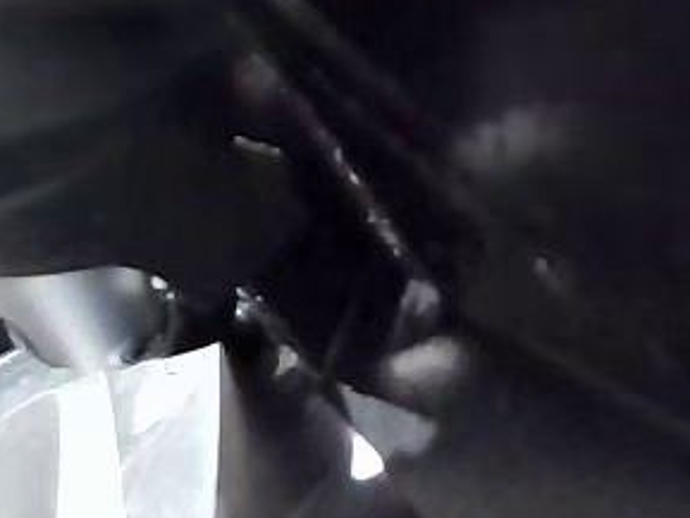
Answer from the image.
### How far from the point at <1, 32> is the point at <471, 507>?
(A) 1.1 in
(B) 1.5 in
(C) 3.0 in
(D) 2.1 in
D

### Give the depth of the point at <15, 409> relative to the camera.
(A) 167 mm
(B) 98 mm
B

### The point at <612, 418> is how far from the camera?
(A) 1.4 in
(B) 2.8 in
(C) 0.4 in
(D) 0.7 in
B

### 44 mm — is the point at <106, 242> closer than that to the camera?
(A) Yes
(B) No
B

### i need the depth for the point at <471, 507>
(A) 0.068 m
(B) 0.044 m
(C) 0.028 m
A

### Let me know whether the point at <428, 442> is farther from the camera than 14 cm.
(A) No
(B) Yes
A

